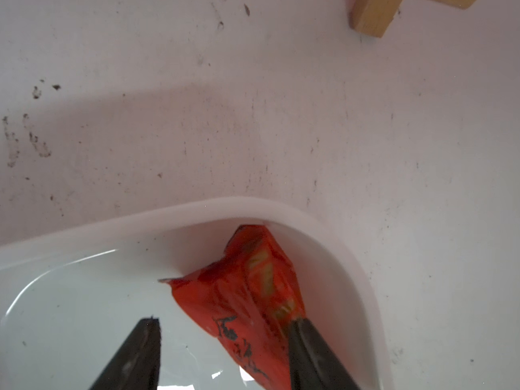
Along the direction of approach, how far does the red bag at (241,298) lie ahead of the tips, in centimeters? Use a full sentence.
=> The forward distance from the fingertips along the gripper's axis to the red bag at (241,298) is 1.2 centimeters.
